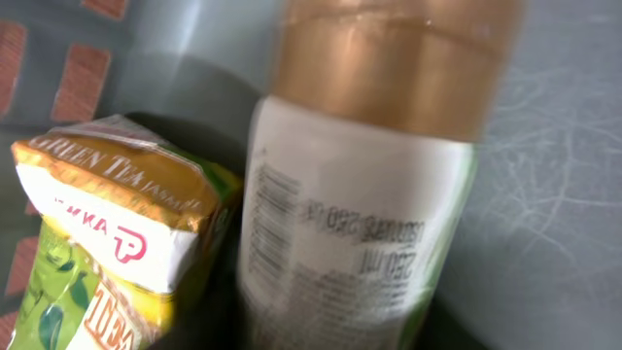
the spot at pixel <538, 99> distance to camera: 87 millimetres
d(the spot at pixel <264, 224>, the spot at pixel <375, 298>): 26 millimetres
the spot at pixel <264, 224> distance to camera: 64 millimetres
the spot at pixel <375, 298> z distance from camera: 60 millimetres
